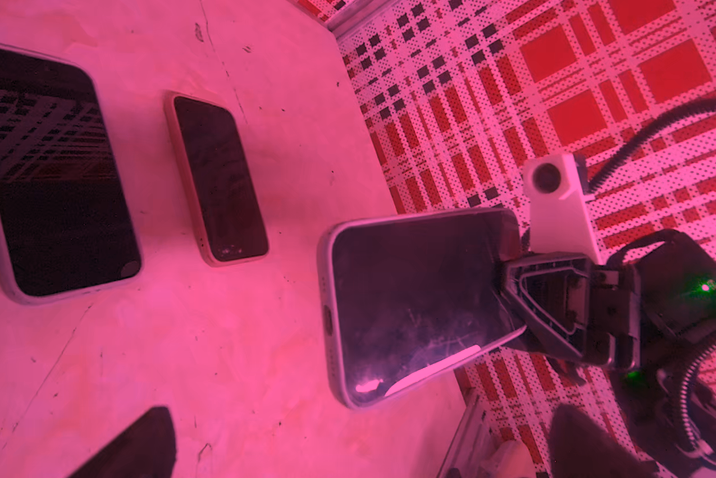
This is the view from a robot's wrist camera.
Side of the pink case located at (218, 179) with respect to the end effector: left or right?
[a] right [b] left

[b] left

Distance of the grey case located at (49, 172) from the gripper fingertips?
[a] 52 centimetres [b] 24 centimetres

[b] 24 centimetres

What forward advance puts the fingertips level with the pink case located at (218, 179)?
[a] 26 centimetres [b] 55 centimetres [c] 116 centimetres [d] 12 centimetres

[a] 26 centimetres

